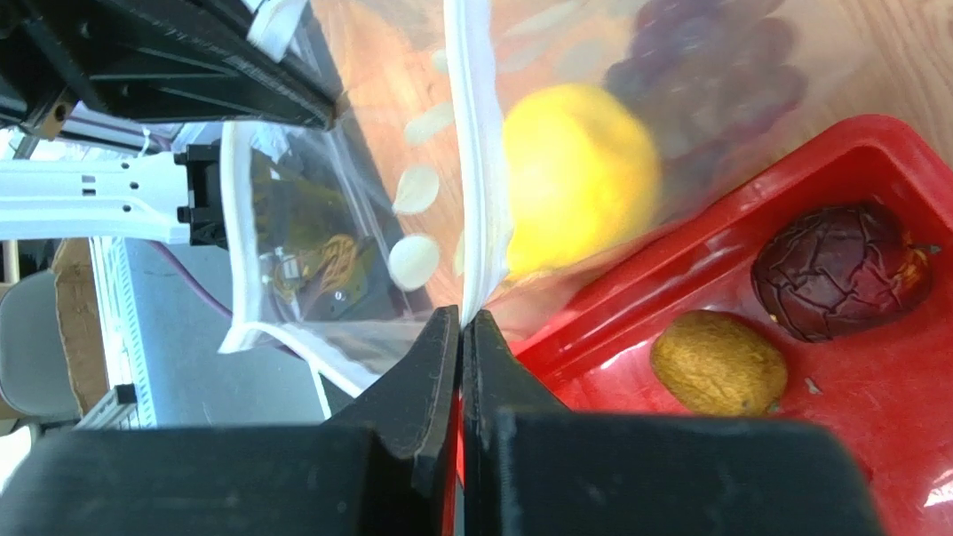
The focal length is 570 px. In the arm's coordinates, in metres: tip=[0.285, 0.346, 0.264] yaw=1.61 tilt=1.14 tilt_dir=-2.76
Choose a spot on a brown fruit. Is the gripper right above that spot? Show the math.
Brown fruit: at (716, 364)
Where the gripper would land: (688, 326)
Error right in the picture ≈ 0.014 m
Error up in the picture ≈ -0.020 m
Picture right, in the arm's axes = (cos(yaw), sin(yaw)) = (cos(1.61), sin(1.61)) = (-0.039, 0.999)
Picture up, in the arm's axes = (-sin(yaw), cos(yaw)) = (-0.999, -0.039)
Move = error right * picture right + error up * picture up = 0.014 * (-0.039, 0.999) + (-0.020) * (-0.999, -0.039) = (0.019, 0.015) m
New position = tip + move = (0.285, 0.346) + (0.019, 0.015) = (0.304, 0.361) m
Length of the move = sqrt(0.019^2 + 0.015^2) = 0.024 m
Lined up (within 0.02 m)? 0.024 >= 0.02, so no
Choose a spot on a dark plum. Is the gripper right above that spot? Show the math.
Dark plum: at (840, 270)
Where the gripper would land: (688, 326)
Error right in the picture ≈ 0.075 m
Error up in the picture ≈ 0.023 m
Picture right, in the arm's axes = (cos(yaw), sin(yaw)) = (cos(1.61), sin(1.61)) = (-0.039, 0.999)
Picture up, in the arm's axes = (-sin(yaw), cos(yaw)) = (-0.999, -0.039)
Move = error right * picture right + error up * picture up = 0.075 * (-0.039, 0.999) + 0.023 * (-0.999, -0.039) = (-0.026, 0.074) m
New position = tip + move = (0.285, 0.346) + (-0.026, 0.074) = (0.259, 0.420) m
Length of the move = sqrt((-0.026)^2 + 0.074^2) = 0.078 m
Lined up (within 0.02 m)? 0.078 >= 0.02, so no
